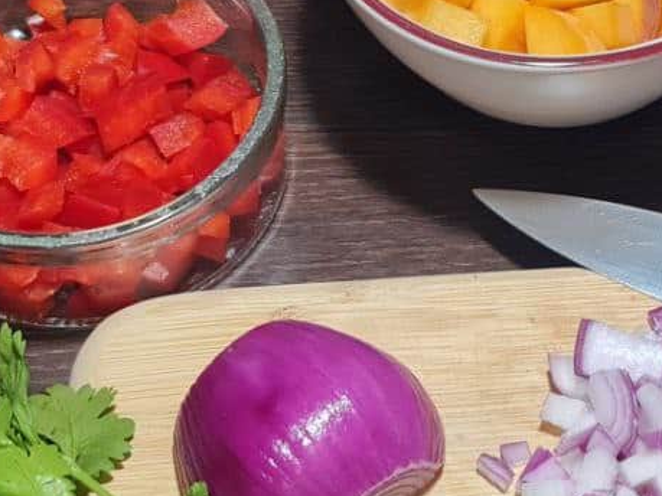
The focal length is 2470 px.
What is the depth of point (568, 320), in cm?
65.0
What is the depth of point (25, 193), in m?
0.645
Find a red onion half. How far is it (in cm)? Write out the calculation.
Location: (306, 439)
Edge pixels: (176, 433), (444, 444)
Size in the image = √((444 − 176)² + (444 − 433)²) = 268 px
Actual size ≈ 6.5 cm
Depth = focal length × actual size ÷ size in the image = 2470 × 6.5 ÷ 268 = 59.9 cm
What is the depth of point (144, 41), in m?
0.674
